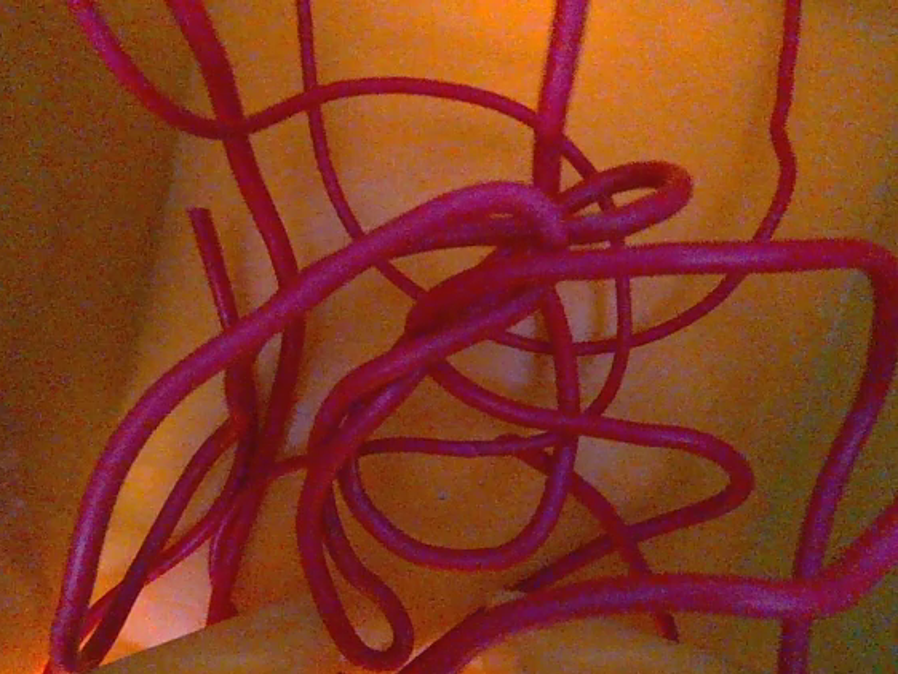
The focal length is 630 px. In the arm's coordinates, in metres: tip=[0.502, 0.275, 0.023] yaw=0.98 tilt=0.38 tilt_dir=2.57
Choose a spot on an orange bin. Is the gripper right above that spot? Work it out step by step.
Orange bin: at (34, 240)
Going straight down, the gripper lands at: (411, 583)
Offset right in the image ≈ -0.048 m
Offset up in the image ≈ 0.055 m
Image right, in the arm's axes = (cos(yaw), sin(yaw)) = (cos(0.98), sin(0.98)) = (0.557, 0.830)
Image up, in the arm's axes = (-sin(yaw), cos(yaw)) = (-0.830, 0.557)
Move = offset right × image right + offset up × image up = -0.048 × (0.557, 0.830) + 0.055 × (-0.830, 0.557) = (-0.072, -0.009) m
Goal = tip + move = (0.502, 0.275) + (-0.072, -0.009) = (0.430, 0.266) m
Distance to move = √((-0.072)² + (-0.009)²) = 0.073 m
Lined up (within 0.02 m)? 0.073 ≥ 0.02, so no
